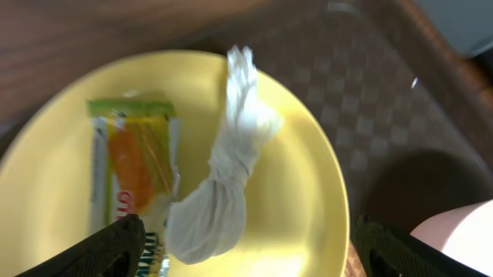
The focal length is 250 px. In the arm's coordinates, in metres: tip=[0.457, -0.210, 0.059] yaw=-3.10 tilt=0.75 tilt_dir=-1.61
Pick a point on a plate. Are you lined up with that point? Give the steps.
Plate: pixel (293, 242)
Going straight down, the gripper lands at: (241, 223)
Offset right in the picture ≈ 0.032 m
Offset up in the picture ≈ -0.011 m
Picture right, in the arm's axes = (cos(yaw), sin(yaw)) = (cos(-3.10), sin(-3.10)) = (-0.999, -0.042)
Picture up, in the arm's axes = (-sin(yaw), cos(yaw)) = (0.042, -0.999)
Move = offset right · picture right + offset up · picture up = 0.032 · (-0.999, -0.042) + (-0.011) · (0.042, -0.999) = (-0.032, 0.010) m
New position = tip + move = (0.457, -0.210) + (-0.032, 0.010) = (0.425, -0.200) m
Distance to move = √((-0.032)² + 0.010²) = 0.034 m
Lined up (within 0.02 m)? 0.034 ≥ 0.02, so no
